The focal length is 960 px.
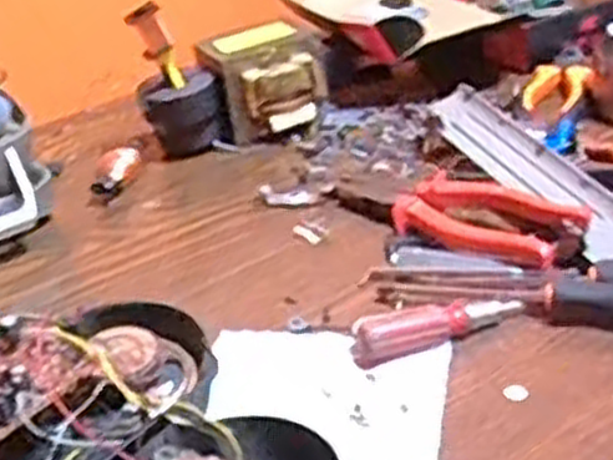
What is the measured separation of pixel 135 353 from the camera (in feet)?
1.527

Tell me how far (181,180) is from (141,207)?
0.048m

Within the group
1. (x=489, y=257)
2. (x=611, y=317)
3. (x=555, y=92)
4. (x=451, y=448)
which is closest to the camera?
(x=451, y=448)

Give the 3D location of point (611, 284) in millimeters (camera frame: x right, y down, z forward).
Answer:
(164, 30, 529)

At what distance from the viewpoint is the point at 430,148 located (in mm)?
694

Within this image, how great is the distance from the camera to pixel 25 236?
2.240 ft

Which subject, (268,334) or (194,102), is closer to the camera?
(268,334)

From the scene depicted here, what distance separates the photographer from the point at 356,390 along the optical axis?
507mm

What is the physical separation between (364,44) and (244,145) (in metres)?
0.128

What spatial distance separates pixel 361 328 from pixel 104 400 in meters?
0.147

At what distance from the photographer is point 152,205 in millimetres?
720

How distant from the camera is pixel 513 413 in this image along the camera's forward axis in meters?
0.485

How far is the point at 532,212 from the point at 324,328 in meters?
0.149

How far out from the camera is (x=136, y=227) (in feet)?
2.265

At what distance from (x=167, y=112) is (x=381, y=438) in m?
0.376

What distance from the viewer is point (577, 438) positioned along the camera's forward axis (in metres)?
0.463

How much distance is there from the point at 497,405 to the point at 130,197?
35.3cm

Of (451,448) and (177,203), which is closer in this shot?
(451,448)

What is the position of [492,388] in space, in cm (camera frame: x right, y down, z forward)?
(9.6, 8.2, 50.1)

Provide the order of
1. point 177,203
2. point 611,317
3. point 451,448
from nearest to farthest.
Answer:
1. point 451,448
2. point 611,317
3. point 177,203

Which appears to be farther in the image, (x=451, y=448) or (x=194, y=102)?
(x=194, y=102)

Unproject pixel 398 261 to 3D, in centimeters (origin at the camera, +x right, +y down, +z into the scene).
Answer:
(5.7, 1.9, 60.4)

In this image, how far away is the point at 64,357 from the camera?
45.5 cm
